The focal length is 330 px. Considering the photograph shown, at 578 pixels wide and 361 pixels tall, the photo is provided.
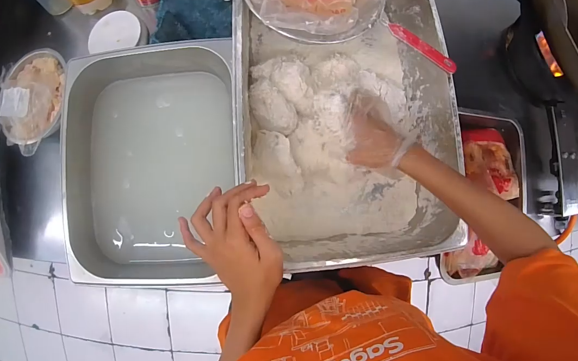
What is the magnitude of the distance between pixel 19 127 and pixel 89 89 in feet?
0.533

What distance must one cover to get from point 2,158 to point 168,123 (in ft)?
1.180

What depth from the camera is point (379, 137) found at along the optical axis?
16.75 inches

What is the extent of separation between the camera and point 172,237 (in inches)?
18.42

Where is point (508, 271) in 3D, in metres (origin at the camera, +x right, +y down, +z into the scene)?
(0.235, 0.100, 0.292)

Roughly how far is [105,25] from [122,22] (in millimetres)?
40

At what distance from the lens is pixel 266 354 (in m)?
0.294

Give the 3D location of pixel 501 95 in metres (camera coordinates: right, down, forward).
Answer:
(0.502, -0.196, 0.652)

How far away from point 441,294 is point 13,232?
1.667m

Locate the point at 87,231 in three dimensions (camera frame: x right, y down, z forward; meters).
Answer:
(-0.310, 0.080, 0.441)

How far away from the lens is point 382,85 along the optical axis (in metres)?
0.541

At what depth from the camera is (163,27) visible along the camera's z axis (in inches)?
20.70

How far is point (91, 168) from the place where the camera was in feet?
1.495

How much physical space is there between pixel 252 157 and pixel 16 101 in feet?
1.448

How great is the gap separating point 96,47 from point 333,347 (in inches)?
24.01

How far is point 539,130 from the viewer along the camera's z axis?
0.636 m

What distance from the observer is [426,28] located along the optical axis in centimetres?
48.1

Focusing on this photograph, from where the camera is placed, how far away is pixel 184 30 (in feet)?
1.752
